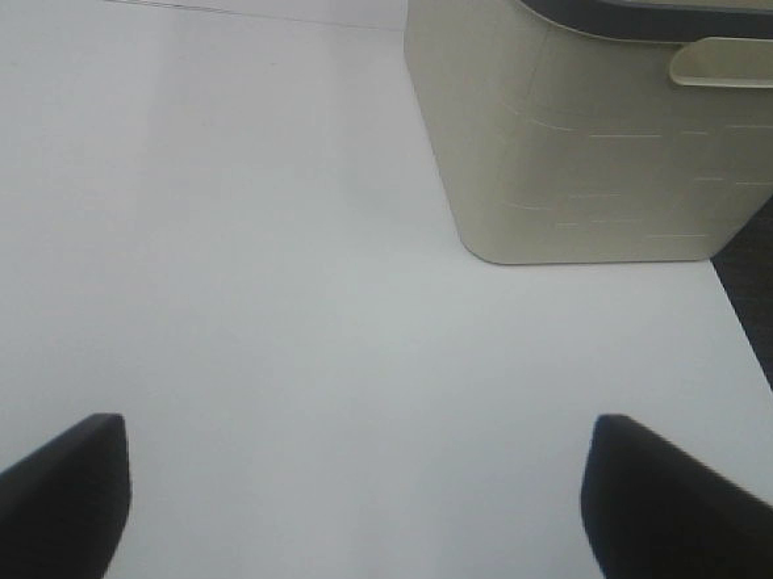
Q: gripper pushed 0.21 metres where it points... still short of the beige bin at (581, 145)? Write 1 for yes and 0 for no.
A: 1
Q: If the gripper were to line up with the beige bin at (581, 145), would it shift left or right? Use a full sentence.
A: Relative to the end effector, the beige bin at (581, 145) falls on the right.
